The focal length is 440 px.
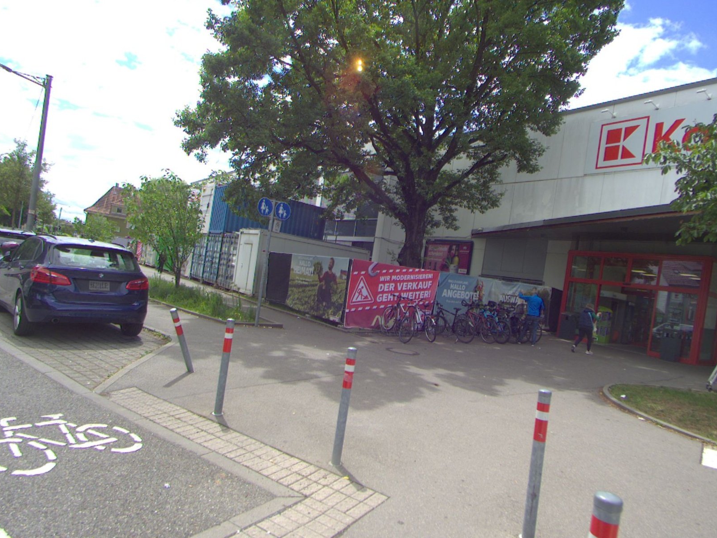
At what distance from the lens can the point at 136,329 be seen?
7.79 metres

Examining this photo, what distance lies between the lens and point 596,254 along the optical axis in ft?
58.3

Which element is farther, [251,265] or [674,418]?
[251,265]

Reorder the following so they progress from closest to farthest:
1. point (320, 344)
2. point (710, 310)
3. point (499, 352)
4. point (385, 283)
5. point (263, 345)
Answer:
point (263, 345), point (320, 344), point (499, 352), point (385, 283), point (710, 310)

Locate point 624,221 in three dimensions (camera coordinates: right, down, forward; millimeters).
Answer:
(9060, -1551, 15003)

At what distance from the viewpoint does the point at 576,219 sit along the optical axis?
57.0 feet

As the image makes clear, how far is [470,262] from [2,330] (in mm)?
21733

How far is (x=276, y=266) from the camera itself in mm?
16605

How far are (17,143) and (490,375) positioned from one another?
25.8 metres

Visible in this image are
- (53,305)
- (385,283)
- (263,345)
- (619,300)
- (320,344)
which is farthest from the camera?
(619,300)

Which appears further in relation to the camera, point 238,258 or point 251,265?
point 238,258

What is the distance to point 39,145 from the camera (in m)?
21.3

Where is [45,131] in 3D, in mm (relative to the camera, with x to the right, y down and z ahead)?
(-14967, -6319, 21491)

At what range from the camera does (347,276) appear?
1286cm

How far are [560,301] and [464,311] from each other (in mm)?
6398

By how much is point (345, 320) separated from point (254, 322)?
284 cm

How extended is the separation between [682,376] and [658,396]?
455cm

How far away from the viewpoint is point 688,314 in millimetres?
15073

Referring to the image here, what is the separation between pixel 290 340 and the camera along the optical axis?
9.46 meters

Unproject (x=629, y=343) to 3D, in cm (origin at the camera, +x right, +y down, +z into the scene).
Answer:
(1271, 334, 2050)

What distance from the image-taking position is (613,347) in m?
17.0

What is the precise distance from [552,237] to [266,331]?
16.0 metres

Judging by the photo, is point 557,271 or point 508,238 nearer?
point 557,271
